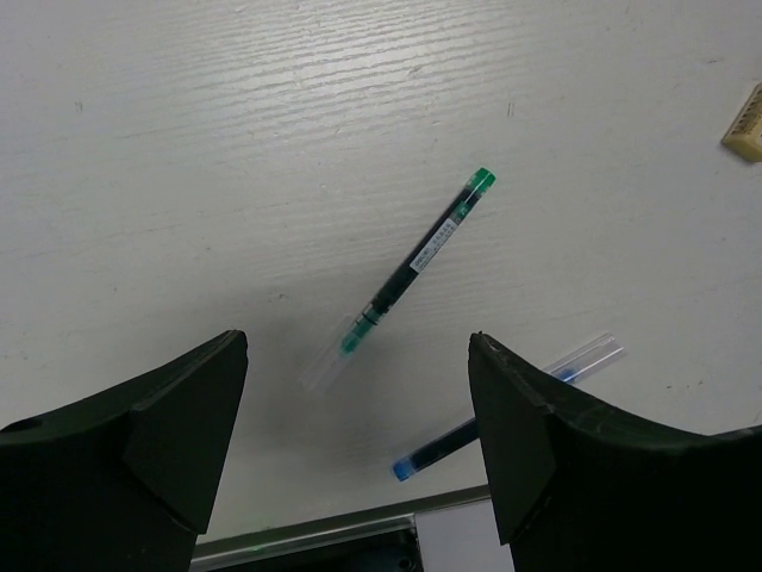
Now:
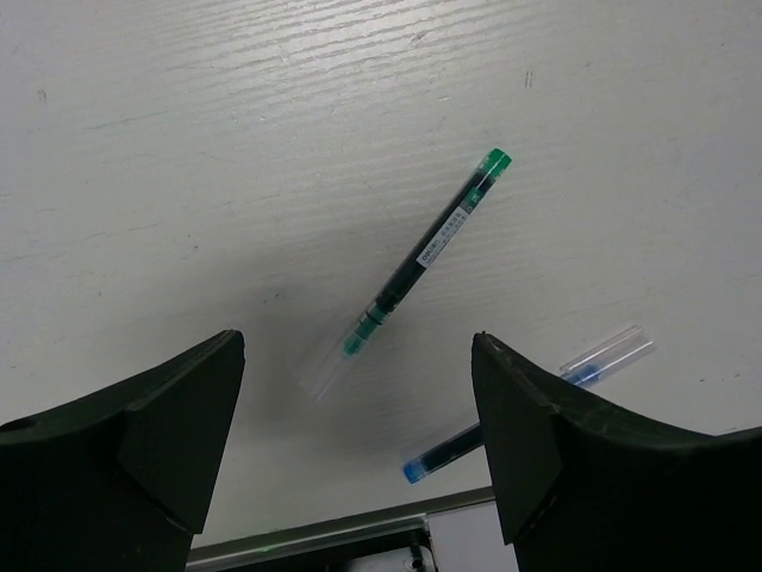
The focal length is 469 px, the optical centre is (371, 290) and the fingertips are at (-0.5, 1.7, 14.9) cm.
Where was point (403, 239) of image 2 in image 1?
[398, 247]
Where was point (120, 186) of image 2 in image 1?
[144, 190]
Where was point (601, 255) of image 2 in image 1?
[576, 267]
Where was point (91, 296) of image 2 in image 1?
[107, 290]
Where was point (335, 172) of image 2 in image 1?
[338, 184]
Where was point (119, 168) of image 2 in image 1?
[144, 174]
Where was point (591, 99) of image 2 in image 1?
[565, 128]
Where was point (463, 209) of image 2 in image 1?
[452, 220]
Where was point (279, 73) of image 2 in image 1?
[292, 95]
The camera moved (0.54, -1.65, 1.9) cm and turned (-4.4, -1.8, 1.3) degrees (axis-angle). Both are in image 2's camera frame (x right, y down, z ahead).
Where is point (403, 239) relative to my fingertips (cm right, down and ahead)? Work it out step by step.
Same point in image 1: (398, 247)
Lens distortion: small
With the camera's turn undone = (398, 247) rotated by (4.4, 1.8, -1.3) degrees = (412, 209)
Shift in y = 209 - 239 = -30 px
Pixels from centre = 209 - 290 = -81 px
Depth = (focal length * move down - pixels from centre * move ahead) / shift = (469 * (-1.65) - (-81) * 1.9) / (-30) = (-773.85 - (-153.9)) / (-30) = -619.95 / (-30) = 20.7 cm
Right of the camera = (x - centre x) * depth / focal length = (403 - 371) * 20.7 / 469 = 1.4 cm
Down from the camera = (y - centre y) * depth / focal length = (239 - 290) * 20.7 / 469 = -2.3 cm
From the fingertips = (right, down, depth) - fingertips = (1.4, -2.3, 20.7) - (-0.5, 1.7, 14.9) = (1.9, -4.0, 5.8) cm
If I closed now, would that point be between the fingertips? no
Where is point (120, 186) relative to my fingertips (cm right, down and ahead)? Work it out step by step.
Same point in image 1: (144, 190)
Lens distortion: small
With the camera's turn undone = (144, 190) rotated by (4.4, 1.8, -1.3) degrees = (155, 159)
Shift in x = 155 - 120 = 35 px
Pixels from centre = 155 - 371 = -216 px
Depth = (focal length * move right - pixels from centre * move ahead) / shift = (469 * 0.54 - (-216) * 1.9) / 35 = (253.26 - (-410.4)) / 35 = 663.66 / 35 = 19.0 cm
Right of the camera = (x - centre x) * depth / focal length = (120 - 371) * 19.0 / 469 = -10.2 cm
Down from the camera = (y - centre y) * depth / focal length = (186 - 290) * 19.0 / 469 = -4.2 cm
From the fingertips = (right, down, depth) - fingertips = (-10.2, -4.2, 19.0) - (-0.5, 1.7, 14.9) = (-9.7, -5.9, 4.1) cm
If I closed now, would that point be between the fingertips? no
